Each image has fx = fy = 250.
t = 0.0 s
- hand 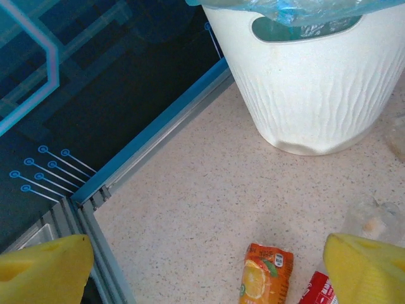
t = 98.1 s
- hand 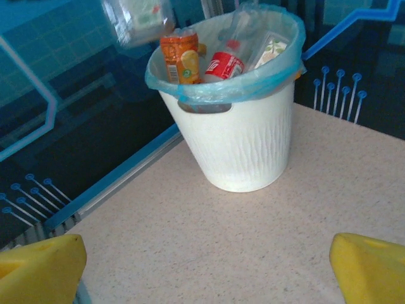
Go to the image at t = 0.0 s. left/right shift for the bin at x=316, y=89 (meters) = right: 0.118
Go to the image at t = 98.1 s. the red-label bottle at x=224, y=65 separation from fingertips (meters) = 0.383
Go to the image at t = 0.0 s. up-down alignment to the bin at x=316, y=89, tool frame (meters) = up: 0.018
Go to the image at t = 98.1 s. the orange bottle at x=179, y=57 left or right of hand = left
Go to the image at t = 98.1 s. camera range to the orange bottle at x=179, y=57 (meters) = 0.409
